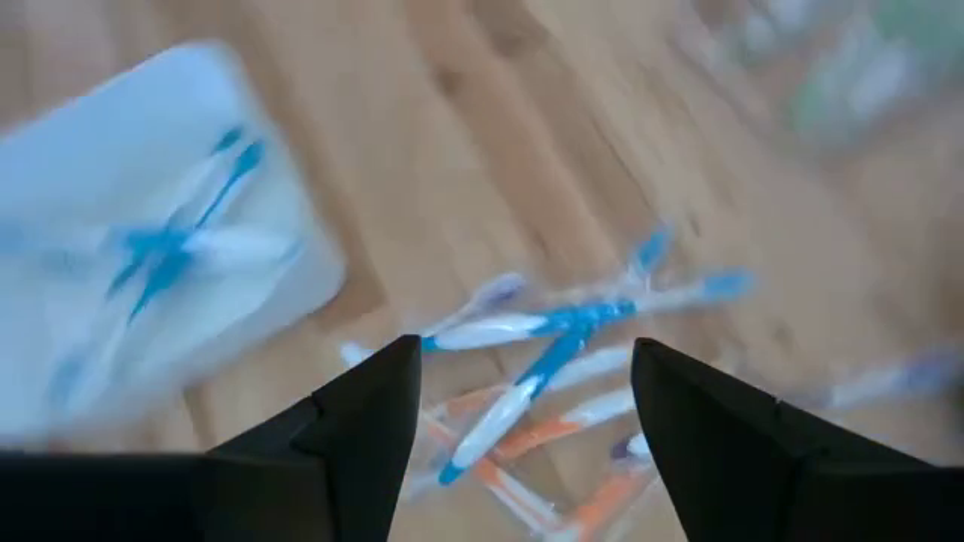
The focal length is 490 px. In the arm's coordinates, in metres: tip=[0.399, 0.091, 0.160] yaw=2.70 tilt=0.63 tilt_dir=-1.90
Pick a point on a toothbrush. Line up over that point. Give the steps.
Toothbrush: pixel (509, 407)
Spot straight below the gripper: (526, 386)
Offset right in the image ≈ -0.009 m
Offset up in the image ≈ -0.011 m
Image right, in the arm's axes = (cos(yaw), sin(yaw)) = (cos(2.70), sin(2.70)) = (-0.904, 0.427)
Image up, in the arm's axes = (-sin(yaw), cos(yaw)) = (-0.427, -0.904)
Move = offset right × image right + offset up × image up = -0.009 × (-0.904, 0.427) + (-0.011) × (-0.427, -0.904) = (0.013, 0.006) m
New position = tip + move = (0.399, 0.091) + (0.013, 0.006) = (0.412, 0.097) m
Distance to move = √(0.013² + 0.006²) = 0.014 m
Lined up before the move (within 0.02 m)? 0.014 < 0.02, so yes
